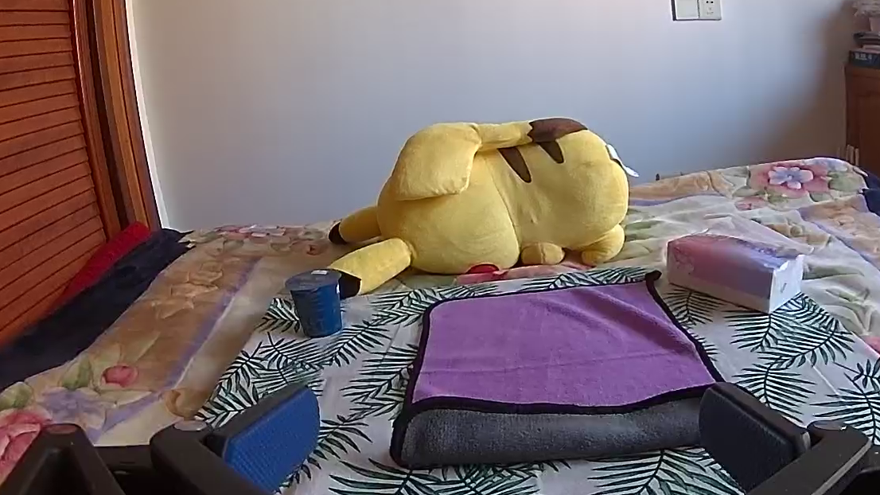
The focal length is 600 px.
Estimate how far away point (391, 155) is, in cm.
190.4
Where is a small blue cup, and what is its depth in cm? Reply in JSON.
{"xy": [316, 299], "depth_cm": 66.1}
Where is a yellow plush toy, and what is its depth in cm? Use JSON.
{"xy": [498, 196], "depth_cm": 88.2}
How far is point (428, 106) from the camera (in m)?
1.859
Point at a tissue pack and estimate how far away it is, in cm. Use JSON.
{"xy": [734, 267], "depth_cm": 65.9}
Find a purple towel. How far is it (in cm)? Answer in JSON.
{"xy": [555, 346], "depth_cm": 60.7}
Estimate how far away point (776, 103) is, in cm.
188.9
